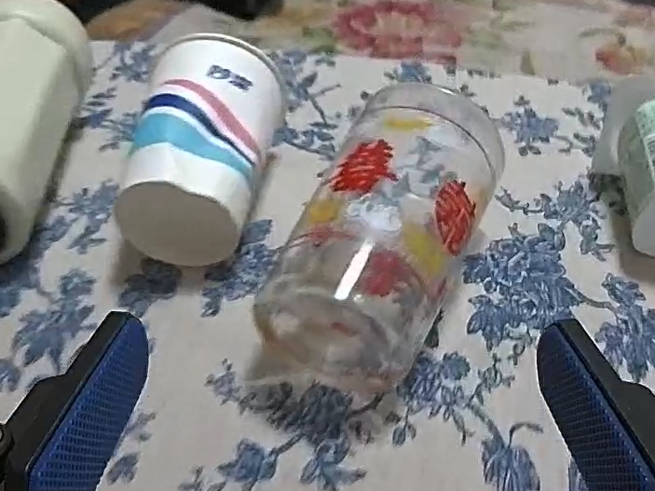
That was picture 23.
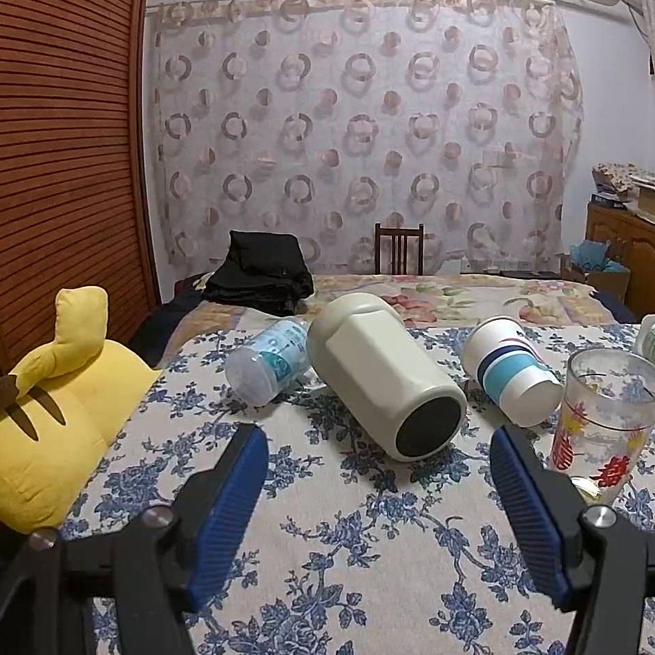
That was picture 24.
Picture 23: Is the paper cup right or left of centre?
left
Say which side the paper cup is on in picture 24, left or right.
right
